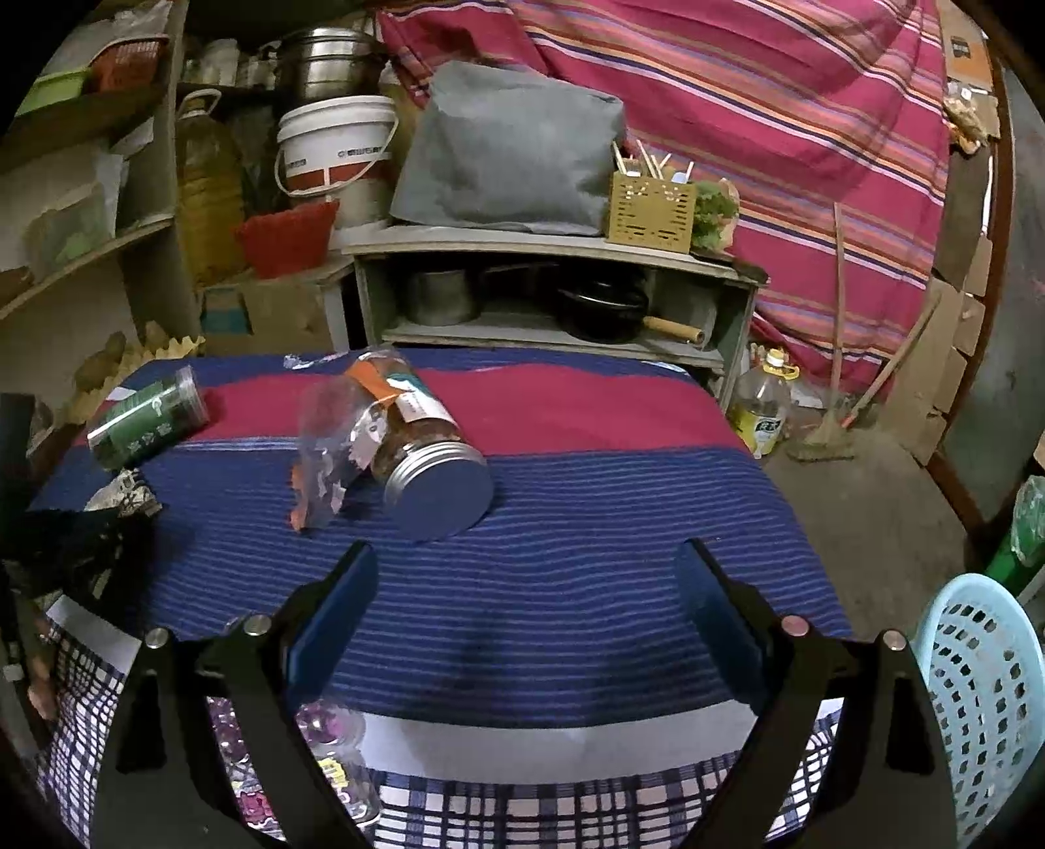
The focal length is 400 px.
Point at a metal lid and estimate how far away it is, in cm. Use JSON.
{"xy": [441, 490], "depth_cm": 19.2}
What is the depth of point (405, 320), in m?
0.811
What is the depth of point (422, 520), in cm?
19.6
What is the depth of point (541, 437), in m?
0.272
